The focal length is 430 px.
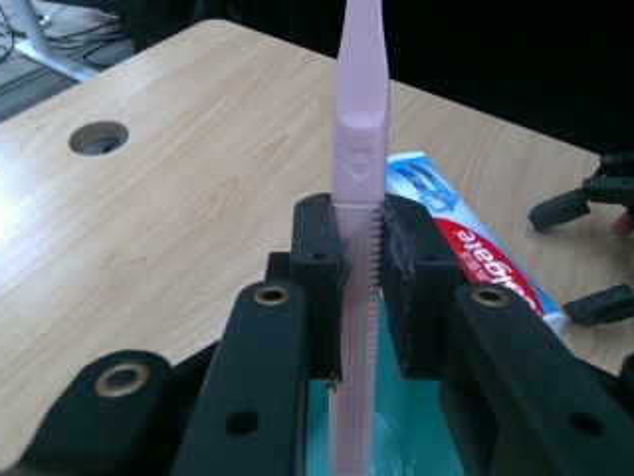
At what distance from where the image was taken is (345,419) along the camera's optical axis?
0.108 meters

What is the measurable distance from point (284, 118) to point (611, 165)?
276mm

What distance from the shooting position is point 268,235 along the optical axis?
319 millimetres

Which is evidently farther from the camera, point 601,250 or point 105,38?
point 105,38

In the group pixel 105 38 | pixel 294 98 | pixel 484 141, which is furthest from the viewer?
pixel 105 38

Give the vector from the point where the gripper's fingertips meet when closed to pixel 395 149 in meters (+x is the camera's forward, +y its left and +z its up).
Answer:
(0.281, -0.059, 0.083)

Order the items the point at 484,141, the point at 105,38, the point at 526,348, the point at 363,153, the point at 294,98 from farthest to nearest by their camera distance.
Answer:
1. the point at 105,38
2. the point at 294,98
3. the point at 484,141
4. the point at 363,153
5. the point at 526,348

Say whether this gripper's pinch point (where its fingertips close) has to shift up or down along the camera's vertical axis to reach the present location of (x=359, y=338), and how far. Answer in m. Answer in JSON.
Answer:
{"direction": "down", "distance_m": 0.021}

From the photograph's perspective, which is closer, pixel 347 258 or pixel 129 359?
pixel 129 359

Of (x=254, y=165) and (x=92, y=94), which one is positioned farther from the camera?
(x=92, y=94)

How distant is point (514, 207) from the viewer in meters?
0.352

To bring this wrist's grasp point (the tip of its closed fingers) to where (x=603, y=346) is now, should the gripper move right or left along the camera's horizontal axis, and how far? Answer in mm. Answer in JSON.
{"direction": "right", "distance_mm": 174}

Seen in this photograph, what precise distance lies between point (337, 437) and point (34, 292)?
24.9 centimetres

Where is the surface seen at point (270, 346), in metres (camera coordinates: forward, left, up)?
(0.064, 0.007, -0.016)

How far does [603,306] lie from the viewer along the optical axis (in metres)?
0.258

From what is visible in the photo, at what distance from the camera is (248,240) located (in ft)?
1.032

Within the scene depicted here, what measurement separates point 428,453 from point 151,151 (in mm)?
313

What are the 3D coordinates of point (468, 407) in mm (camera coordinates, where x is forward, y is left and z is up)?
(73, -26, -29)

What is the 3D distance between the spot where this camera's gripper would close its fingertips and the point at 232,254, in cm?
20.8

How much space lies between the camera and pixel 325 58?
0.494m

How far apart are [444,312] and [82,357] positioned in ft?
0.793

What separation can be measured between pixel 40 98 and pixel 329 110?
1.430 meters

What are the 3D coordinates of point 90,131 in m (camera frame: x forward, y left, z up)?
(0.396, 0.206, 0.097)

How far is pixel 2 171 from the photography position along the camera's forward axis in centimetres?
34.7

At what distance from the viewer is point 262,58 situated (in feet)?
1.592

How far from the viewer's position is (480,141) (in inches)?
16.09

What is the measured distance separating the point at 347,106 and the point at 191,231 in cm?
25.2
